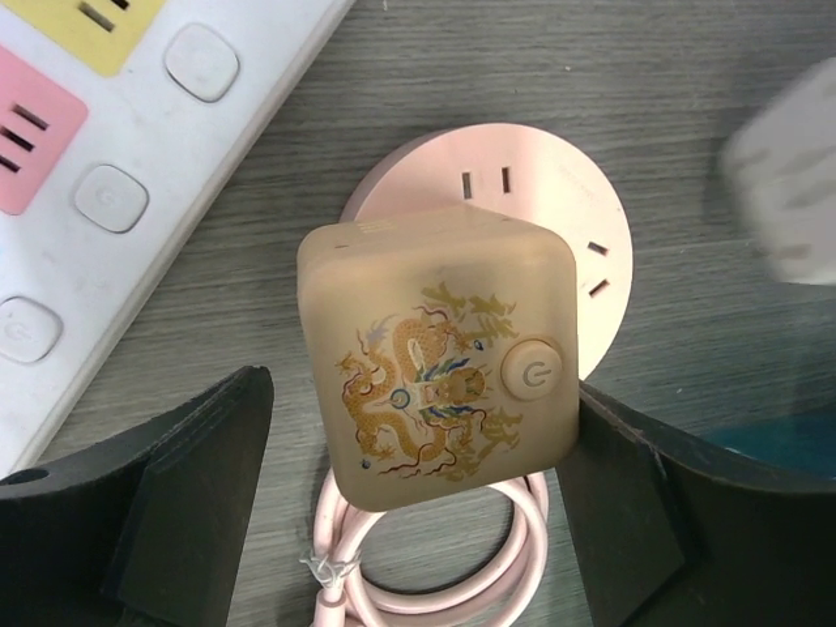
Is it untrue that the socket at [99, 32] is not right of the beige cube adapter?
no
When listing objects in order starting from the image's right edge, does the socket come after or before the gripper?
after
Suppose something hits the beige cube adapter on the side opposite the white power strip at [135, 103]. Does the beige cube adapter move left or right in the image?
left
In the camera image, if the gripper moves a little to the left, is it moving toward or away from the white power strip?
toward
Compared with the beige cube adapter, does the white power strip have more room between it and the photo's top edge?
no
